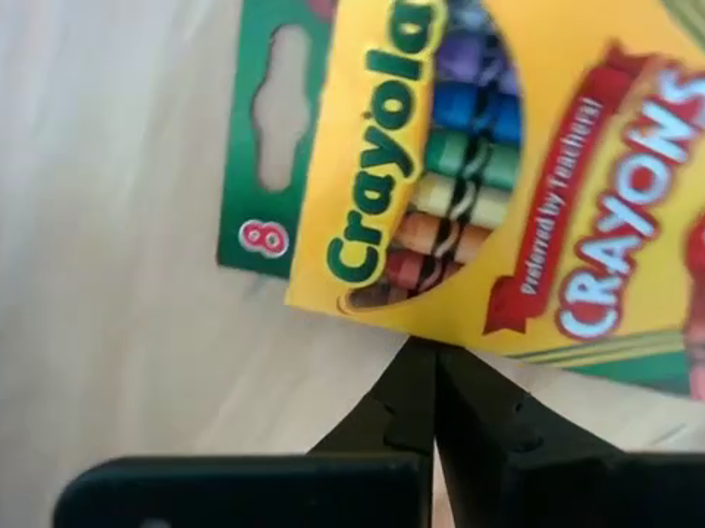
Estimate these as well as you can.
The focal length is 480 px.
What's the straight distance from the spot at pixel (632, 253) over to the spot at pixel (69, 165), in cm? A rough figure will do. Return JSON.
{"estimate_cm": 11}
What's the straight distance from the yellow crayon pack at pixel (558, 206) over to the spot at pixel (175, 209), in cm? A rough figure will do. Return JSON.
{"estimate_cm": 8}
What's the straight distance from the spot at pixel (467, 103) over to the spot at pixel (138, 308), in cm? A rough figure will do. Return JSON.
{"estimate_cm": 8}
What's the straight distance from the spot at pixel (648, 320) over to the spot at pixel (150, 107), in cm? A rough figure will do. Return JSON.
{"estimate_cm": 11}
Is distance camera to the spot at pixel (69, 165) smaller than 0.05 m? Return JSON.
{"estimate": false}
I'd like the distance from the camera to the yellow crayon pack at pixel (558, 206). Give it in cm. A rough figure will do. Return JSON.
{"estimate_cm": 9}
